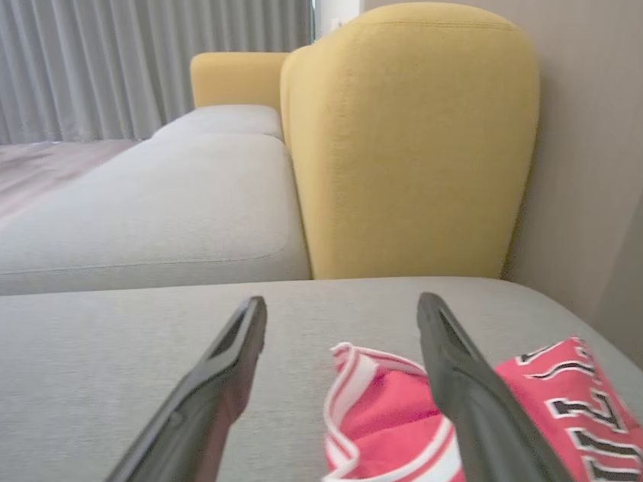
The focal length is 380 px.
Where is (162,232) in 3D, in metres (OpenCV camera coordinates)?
(-0.263, -0.012, 0.636)

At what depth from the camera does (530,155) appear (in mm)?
530

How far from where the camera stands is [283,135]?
1.822 m

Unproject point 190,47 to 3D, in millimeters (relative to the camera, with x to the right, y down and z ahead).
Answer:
(-1116, -1642, 3383)

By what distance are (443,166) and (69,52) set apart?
385.3 cm

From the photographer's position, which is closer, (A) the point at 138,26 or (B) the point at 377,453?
(B) the point at 377,453

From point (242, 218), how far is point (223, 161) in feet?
1.341

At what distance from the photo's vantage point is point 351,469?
0.178 m

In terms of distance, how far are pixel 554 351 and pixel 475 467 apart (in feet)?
0.728

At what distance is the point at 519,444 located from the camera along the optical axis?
0.060 m

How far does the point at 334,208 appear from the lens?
0.550 m

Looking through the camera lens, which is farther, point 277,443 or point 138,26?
point 138,26

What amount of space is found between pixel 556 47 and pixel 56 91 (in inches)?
157.64

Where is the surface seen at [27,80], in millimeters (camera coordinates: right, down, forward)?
(-2507, -1365, 3339)

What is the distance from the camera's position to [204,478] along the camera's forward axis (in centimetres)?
6.6

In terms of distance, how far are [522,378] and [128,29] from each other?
3940 millimetres

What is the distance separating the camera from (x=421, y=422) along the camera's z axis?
0.712 feet

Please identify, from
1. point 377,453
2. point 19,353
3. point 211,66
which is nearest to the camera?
point 377,453

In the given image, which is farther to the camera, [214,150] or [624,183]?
[214,150]

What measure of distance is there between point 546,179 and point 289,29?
11.213 feet

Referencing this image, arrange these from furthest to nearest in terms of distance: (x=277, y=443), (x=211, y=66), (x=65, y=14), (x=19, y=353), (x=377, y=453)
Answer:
1. (x=65, y=14)
2. (x=211, y=66)
3. (x=19, y=353)
4. (x=277, y=443)
5. (x=377, y=453)

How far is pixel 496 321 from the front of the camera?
38.0 cm

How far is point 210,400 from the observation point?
7.5 centimetres
